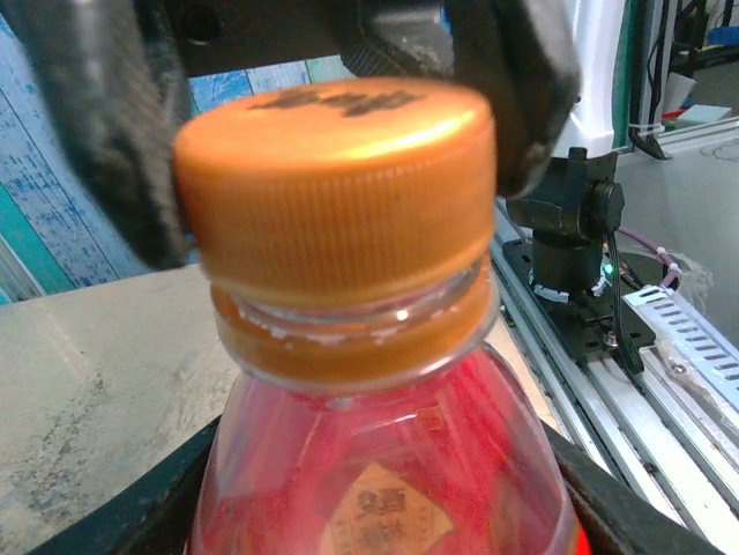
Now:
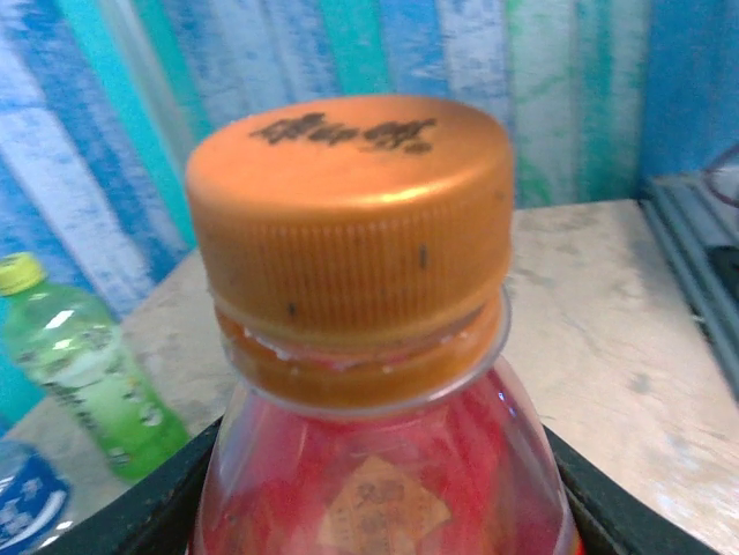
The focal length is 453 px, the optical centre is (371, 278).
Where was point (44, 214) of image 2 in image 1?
out of view
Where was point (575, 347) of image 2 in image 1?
hidden
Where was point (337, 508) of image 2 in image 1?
moved
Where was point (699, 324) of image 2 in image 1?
[501, 312]
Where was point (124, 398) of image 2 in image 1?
out of view
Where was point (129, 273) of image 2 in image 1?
out of view
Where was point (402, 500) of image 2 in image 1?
moved
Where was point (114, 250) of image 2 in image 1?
out of view
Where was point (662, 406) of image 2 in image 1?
hidden
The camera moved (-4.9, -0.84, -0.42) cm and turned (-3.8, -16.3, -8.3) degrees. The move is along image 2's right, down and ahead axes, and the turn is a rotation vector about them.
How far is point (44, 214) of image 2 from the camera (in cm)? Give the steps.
Match in image 1: out of view, so can't triangulate
Depth ≈ 58.1 cm
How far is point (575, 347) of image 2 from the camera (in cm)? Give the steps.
Match in image 1: hidden, so can't triangulate
Depth ≈ 41.3 cm
